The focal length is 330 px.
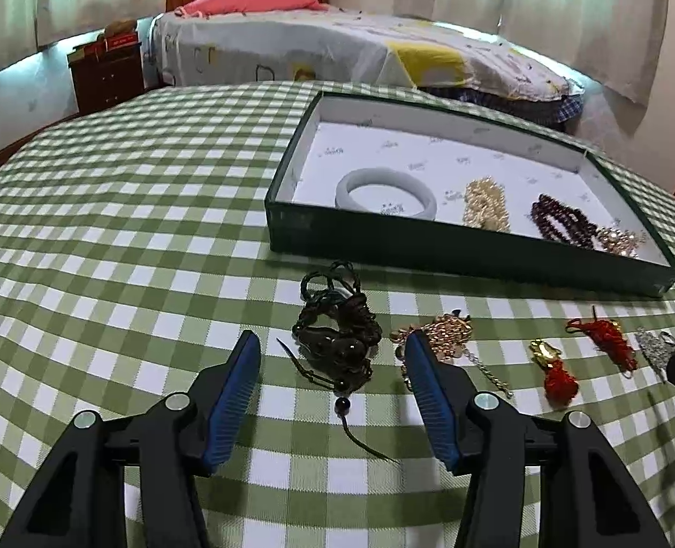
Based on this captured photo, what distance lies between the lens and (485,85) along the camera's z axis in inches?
26.05

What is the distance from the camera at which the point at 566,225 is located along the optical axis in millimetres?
230

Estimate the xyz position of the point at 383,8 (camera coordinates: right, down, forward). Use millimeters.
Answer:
(344, -1927, 1812)

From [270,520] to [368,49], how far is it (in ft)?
2.071

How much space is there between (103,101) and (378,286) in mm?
2125

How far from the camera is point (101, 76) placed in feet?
4.179

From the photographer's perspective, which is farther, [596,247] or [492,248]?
[596,247]

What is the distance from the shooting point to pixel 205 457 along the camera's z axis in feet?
0.206

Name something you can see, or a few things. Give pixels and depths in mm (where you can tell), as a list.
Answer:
- wooden nightstand [105, 71]: 1271 mm
- green tray [440, 253]: 172 mm
- black cord necklace [336, 336]
- bed [333, 45]: 538 mm
- green checked cloth [119, 231]: 185 mm
- gold chain [449, 333]

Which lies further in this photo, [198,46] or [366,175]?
[198,46]

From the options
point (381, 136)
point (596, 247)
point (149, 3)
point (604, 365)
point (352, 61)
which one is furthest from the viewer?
point (149, 3)

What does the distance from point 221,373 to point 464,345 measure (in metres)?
0.115

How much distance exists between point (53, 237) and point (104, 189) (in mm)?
62

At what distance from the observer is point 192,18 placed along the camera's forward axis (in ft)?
4.017

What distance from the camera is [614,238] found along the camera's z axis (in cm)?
21.2

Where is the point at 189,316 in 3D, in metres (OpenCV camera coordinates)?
(-0.072, 0.021, 0.150)

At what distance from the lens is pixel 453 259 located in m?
0.175

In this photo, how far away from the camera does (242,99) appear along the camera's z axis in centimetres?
36.5
